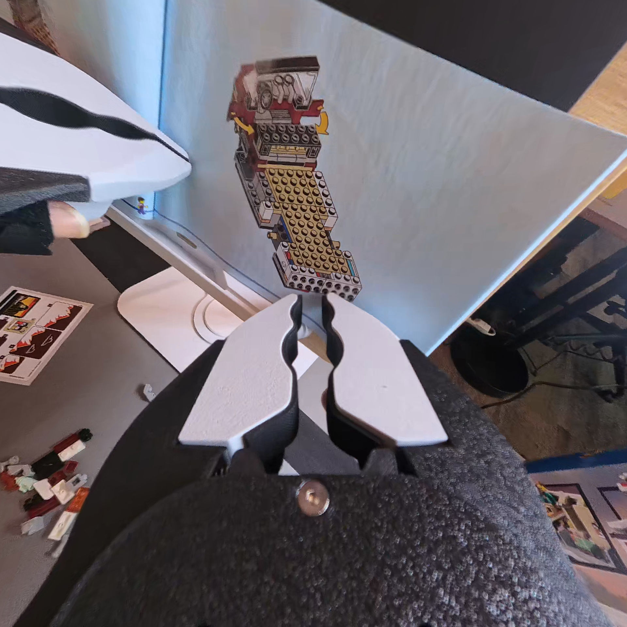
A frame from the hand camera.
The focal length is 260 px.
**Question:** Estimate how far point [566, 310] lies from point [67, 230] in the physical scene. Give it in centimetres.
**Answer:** about 147.9 cm

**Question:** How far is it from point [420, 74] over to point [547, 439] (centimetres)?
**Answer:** about 168.0 cm

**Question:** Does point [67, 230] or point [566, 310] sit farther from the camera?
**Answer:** point [566, 310]

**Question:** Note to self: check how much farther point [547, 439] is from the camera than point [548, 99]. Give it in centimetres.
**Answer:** about 114.0 cm

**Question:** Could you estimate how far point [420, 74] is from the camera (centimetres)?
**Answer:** about 8.7 cm

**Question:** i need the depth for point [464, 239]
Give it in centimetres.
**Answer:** about 9.8 cm

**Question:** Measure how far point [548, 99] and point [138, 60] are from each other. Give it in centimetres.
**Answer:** about 17.3 cm

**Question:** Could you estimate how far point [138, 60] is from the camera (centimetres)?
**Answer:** about 12.7 cm

